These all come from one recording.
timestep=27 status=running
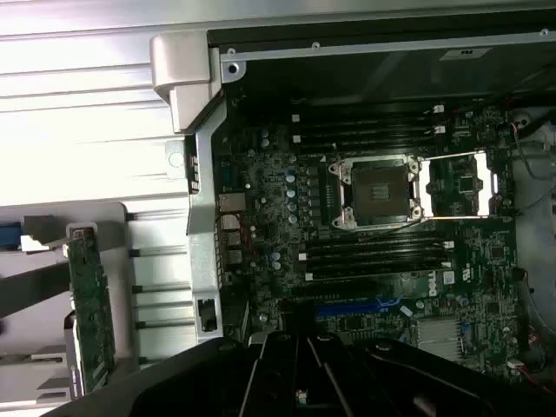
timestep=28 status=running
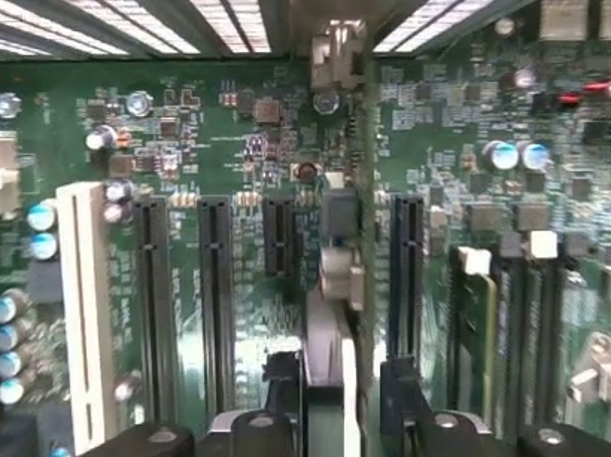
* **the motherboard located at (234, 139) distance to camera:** 7 inches
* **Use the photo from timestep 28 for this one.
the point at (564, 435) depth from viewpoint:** 4 inches
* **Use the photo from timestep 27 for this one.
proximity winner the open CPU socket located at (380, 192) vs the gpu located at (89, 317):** the gpu
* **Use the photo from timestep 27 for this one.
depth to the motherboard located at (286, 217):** 14 inches
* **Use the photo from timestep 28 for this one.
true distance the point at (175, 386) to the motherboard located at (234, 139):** 3 inches
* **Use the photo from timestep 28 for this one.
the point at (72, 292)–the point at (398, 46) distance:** 5 inches
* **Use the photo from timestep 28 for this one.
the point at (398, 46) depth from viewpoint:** 6 inches
